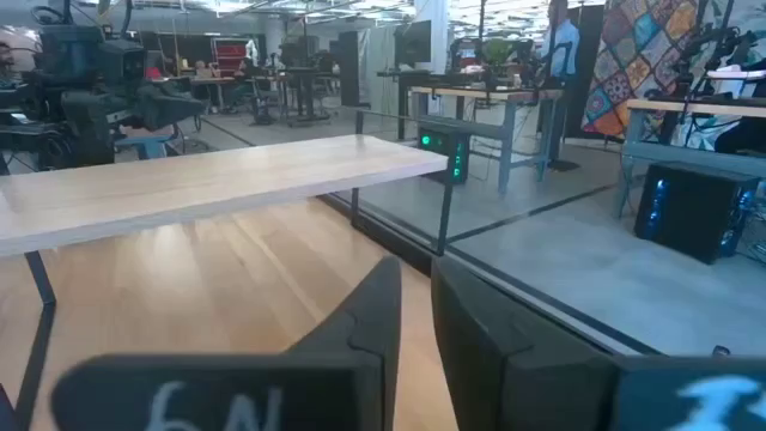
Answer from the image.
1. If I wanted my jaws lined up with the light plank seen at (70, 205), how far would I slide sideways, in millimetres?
left 254 mm
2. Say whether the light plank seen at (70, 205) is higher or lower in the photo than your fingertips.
higher
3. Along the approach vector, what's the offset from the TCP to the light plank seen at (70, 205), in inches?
7.3 in
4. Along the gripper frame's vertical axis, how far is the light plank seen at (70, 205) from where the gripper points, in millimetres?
down 43 mm
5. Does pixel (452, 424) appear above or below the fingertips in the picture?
below
